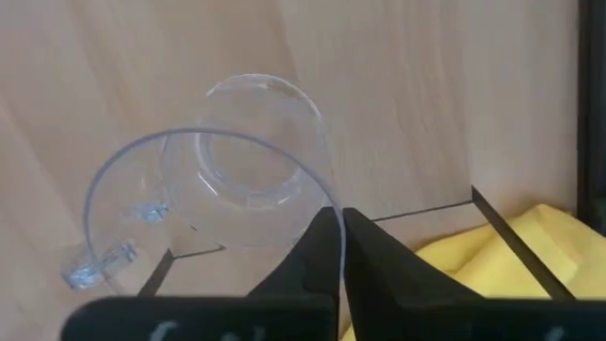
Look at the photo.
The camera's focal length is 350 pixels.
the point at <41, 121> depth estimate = 25 cm
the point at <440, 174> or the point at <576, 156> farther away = the point at <576, 156>
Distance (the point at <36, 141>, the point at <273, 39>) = 20 cm
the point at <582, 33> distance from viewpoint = 22 cm
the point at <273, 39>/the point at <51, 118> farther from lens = the point at <51, 118>
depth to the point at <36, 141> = 26 cm
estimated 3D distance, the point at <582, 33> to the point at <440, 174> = 13 cm
